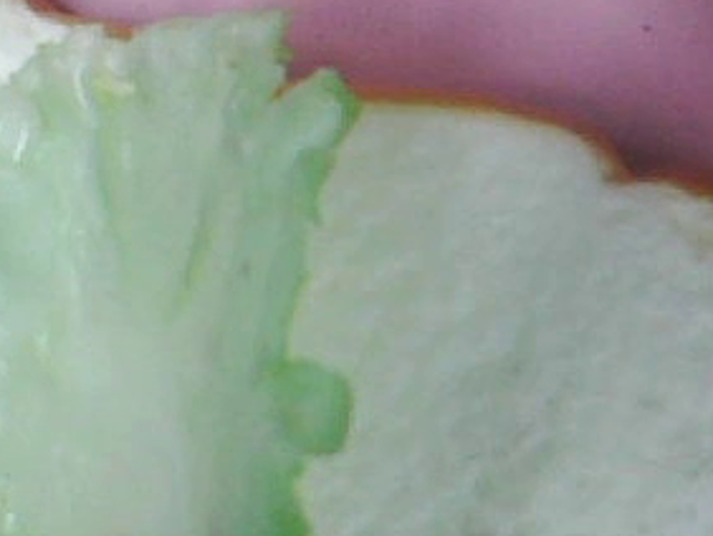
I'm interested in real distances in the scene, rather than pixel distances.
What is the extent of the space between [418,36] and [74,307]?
0.07 meters

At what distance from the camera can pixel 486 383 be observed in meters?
0.17

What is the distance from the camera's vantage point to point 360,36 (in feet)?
0.59

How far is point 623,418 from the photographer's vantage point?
17.6 cm

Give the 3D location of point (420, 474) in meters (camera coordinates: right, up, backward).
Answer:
(0.009, -0.028, -0.172)

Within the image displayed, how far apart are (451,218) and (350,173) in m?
0.01

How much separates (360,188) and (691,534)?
0.07 meters

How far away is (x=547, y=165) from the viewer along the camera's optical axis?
0.17 m

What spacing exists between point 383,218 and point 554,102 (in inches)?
1.32

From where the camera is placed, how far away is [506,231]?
17.1 cm

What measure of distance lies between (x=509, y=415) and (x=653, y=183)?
0.120 feet

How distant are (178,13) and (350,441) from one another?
0.06m

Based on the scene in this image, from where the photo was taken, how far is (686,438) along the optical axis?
0.18 meters

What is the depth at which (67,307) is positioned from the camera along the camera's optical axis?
133 millimetres

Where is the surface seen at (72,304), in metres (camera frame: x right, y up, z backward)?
(-0.030, -0.004, -0.133)

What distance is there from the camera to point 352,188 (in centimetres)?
16.9

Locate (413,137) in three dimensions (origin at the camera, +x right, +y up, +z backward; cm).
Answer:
(0.7, 1.7, -16.9)

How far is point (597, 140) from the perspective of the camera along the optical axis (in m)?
0.18
